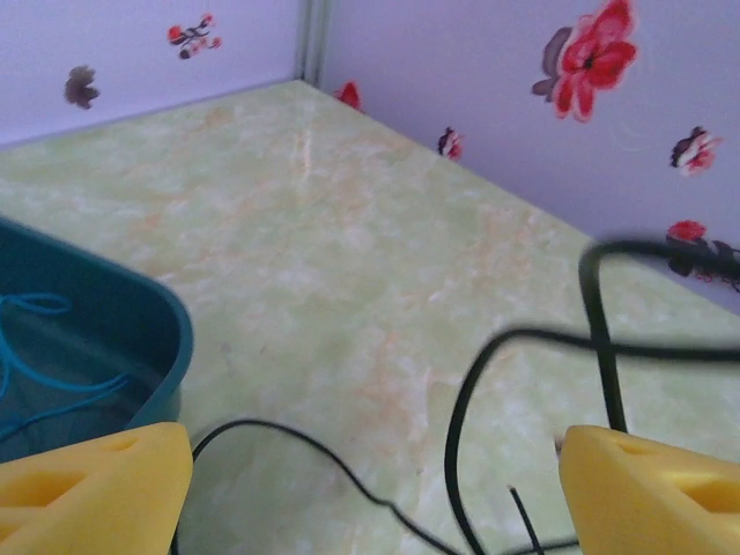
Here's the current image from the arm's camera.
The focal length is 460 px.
What is the distance between the camera and the surface at [35, 391] in centimetres? Leave out the unit.
Answer: 24.2
For this image, determine the depth of the surface at [160, 101]. Measure in centimetres. Leave out the unit.
Answer: 52.4
How distant is the surface at [160, 101] from the surface at [405, 324] in centimetres? Leave out the unit.
Answer: 40.7
Estimate how far the surface at [350, 283] lies from the surface at [213, 354] in the physical scene. Measure in centimetres. Leave out the unit.
Answer: 11.7
What is the true 3D distance from the surface at [375, 382] to the surface at [89, 148] in centimetres? Leave out the unit.
Answer: 34.5
